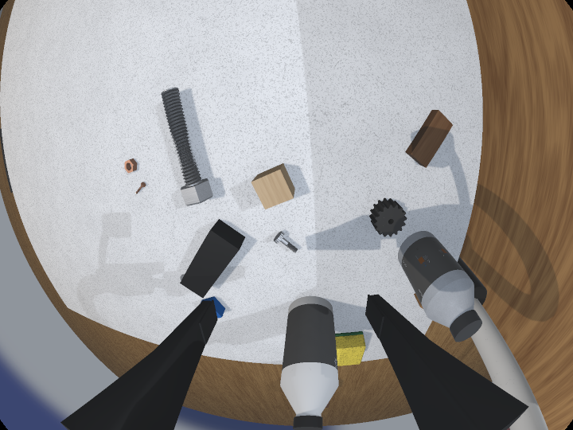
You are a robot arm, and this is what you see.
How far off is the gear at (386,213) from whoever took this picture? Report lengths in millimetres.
About 208 millimetres.
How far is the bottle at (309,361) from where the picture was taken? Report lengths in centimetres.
About 19.5 centimetres.
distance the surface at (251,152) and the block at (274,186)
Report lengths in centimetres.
About 4.8 centimetres.
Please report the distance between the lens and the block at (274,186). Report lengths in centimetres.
About 19.7 centimetres.
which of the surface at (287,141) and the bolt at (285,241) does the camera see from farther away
The bolt at (285,241).
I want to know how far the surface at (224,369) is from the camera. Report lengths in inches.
About 65.9 inches.
